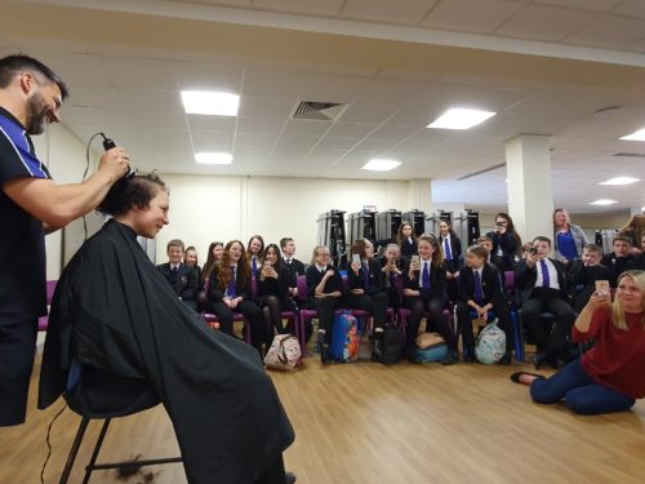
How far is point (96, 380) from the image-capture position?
1.15m

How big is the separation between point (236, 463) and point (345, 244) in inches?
237

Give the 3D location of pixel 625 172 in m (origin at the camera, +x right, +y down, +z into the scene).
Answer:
(5.88, -1.37, 8.58)

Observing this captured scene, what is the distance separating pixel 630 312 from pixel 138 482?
2.86m

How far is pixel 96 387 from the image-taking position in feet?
3.74

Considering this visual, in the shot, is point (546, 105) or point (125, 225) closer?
point (125, 225)

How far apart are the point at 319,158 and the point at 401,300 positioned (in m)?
3.30

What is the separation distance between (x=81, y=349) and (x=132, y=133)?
5.06 m

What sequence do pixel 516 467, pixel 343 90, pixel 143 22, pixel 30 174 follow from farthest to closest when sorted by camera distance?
pixel 343 90 → pixel 143 22 → pixel 516 467 → pixel 30 174

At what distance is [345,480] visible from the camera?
6.22 feet

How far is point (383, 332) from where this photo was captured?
4.25 meters

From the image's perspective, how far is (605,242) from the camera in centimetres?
779

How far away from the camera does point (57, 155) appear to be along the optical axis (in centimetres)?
495

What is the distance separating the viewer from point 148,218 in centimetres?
129

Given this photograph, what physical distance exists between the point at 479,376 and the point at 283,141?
13.0 feet

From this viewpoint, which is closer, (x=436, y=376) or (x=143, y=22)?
(x=143, y=22)

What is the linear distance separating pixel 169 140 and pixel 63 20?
10.2 ft

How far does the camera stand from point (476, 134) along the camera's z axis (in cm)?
590

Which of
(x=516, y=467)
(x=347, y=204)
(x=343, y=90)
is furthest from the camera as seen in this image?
(x=347, y=204)

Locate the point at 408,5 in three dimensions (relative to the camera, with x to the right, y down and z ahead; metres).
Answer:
(0.59, -1.64, 2.93)

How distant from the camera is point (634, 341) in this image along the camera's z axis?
2650 mm

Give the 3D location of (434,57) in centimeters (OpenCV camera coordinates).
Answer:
(90, -150, 345)
